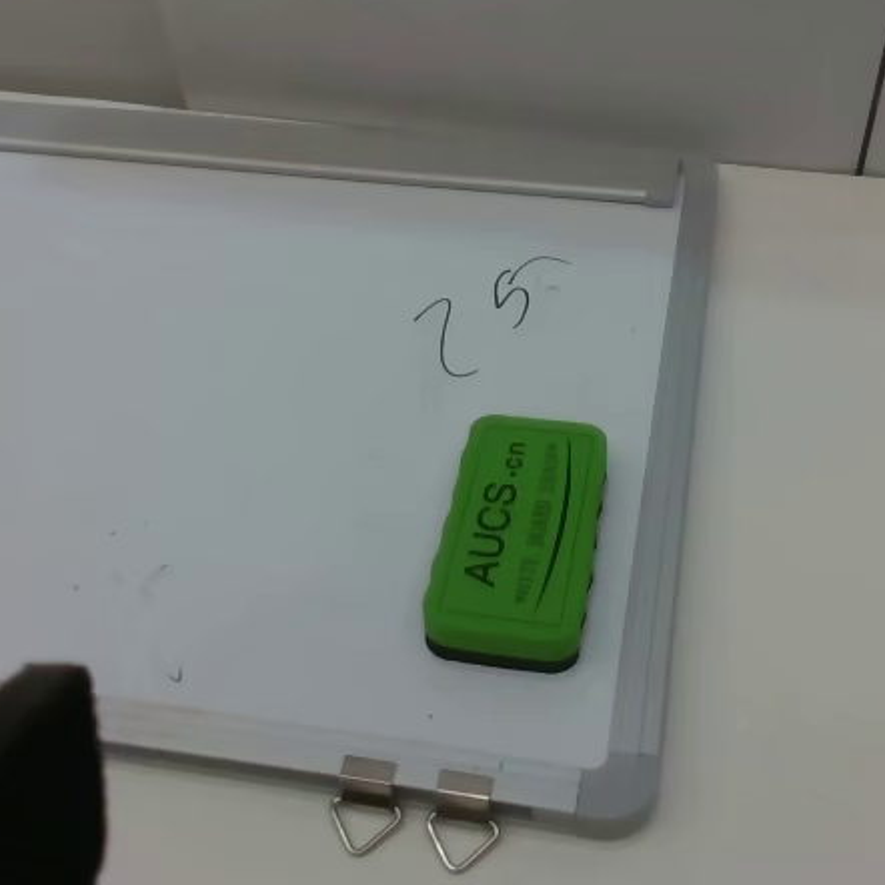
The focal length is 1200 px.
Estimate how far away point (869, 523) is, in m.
0.481
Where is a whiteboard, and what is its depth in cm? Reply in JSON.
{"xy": [141, 365], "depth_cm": 56.7}
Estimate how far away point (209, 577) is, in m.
0.476
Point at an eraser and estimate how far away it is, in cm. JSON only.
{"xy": [517, 543], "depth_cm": 44.8}
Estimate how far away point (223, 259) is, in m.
0.621
